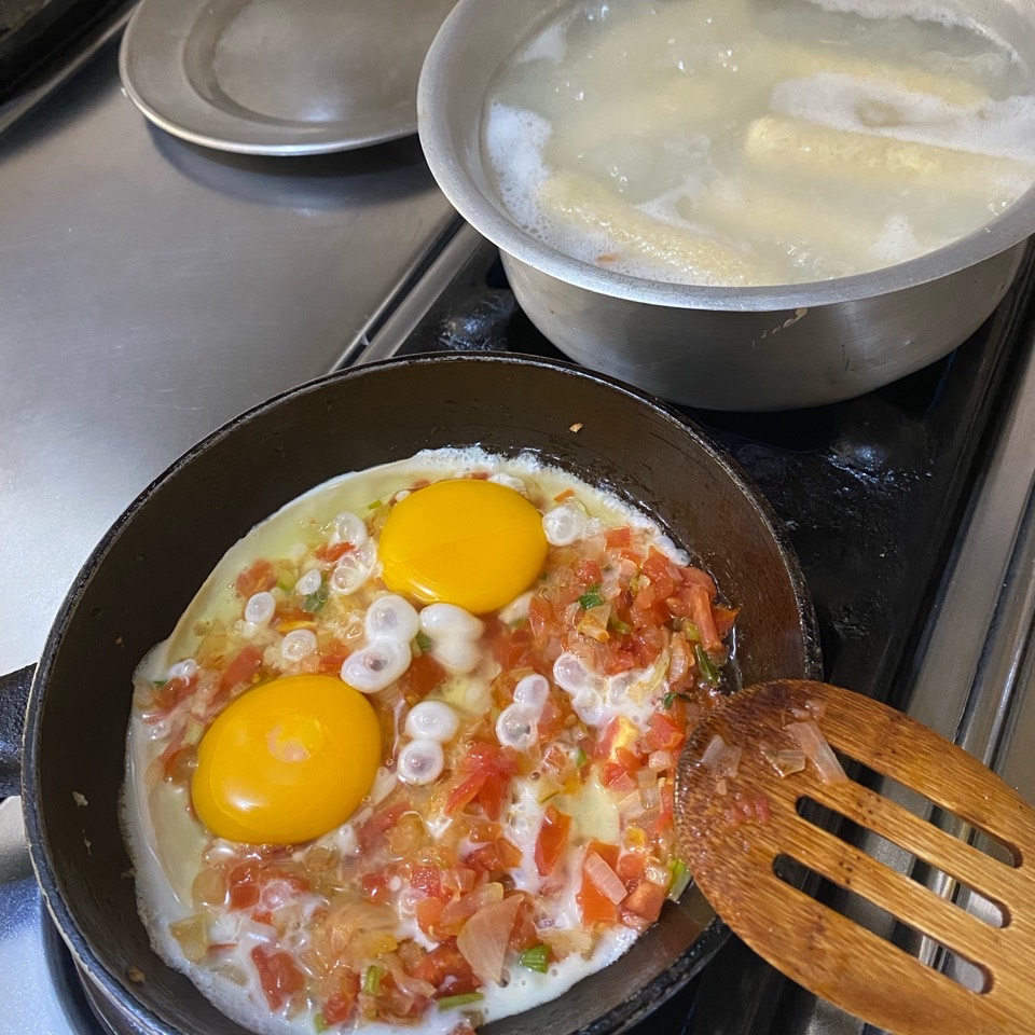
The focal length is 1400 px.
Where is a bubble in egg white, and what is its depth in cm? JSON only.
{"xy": [376, 665], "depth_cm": 30.5}
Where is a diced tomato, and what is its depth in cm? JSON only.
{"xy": [593, 896], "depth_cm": 27.6}
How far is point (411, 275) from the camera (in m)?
0.40
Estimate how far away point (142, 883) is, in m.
0.29
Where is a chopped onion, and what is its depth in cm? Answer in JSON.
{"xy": [488, 937], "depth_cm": 27.1}
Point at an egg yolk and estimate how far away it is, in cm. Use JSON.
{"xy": [286, 761], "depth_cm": 29.0}
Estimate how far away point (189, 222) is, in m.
0.43
